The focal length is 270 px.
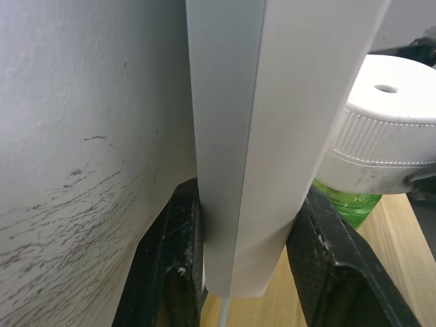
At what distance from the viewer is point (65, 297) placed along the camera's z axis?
0.248 feet

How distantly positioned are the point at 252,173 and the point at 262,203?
10mm

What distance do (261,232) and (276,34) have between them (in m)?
0.05

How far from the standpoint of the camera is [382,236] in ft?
1.31

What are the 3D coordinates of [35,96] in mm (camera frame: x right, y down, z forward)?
(-35, -13, 51)

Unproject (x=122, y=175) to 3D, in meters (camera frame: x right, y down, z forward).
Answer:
(-0.028, 0.004, 0.079)

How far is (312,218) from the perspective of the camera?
65 mm

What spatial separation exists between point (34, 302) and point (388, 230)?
18.45 inches

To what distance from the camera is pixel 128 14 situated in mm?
63

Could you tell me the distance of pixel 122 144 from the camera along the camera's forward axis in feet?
0.25

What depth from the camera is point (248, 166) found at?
61 millimetres

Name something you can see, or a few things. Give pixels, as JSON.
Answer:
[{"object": "heater", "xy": [381, 129]}]

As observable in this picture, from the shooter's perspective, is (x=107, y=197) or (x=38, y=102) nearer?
(x=38, y=102)

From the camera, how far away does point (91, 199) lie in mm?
72

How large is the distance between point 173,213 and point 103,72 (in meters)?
0.04

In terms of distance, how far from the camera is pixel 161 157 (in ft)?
0.31

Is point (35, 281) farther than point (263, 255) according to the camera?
No

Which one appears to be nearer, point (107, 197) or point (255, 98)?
point (255, 98)
